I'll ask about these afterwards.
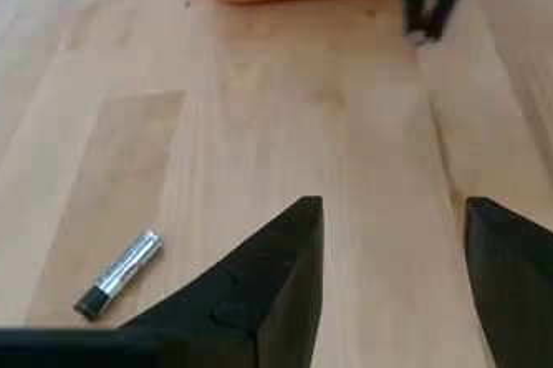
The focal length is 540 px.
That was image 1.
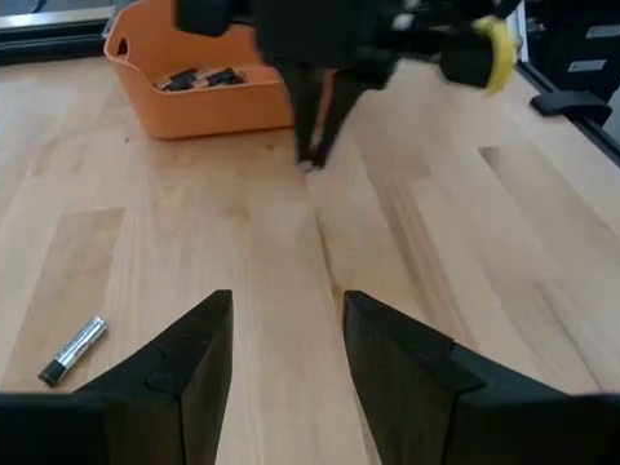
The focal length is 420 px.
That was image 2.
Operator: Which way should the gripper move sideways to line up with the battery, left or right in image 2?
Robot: Left.
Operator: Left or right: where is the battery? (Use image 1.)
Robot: Left.
